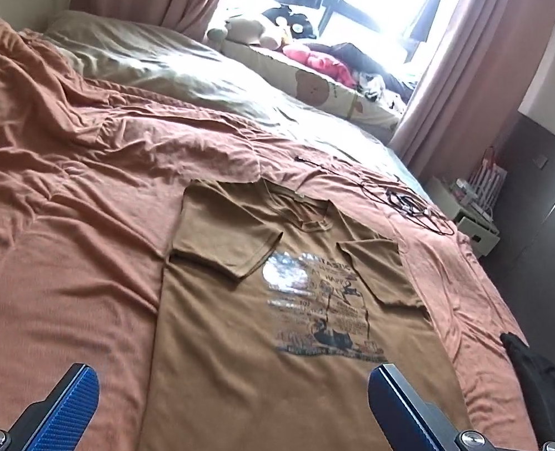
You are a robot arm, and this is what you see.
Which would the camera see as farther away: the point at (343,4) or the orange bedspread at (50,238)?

The point at (343,4).

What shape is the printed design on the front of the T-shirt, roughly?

The printed design is roughly rectangular.

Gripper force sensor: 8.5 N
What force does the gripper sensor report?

8.5 N

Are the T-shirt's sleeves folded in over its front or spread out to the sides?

The sleeves are folded in over the front of the shirt.

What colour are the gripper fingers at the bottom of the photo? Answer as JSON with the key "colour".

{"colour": "blue and black"}

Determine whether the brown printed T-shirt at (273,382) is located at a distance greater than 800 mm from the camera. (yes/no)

No.

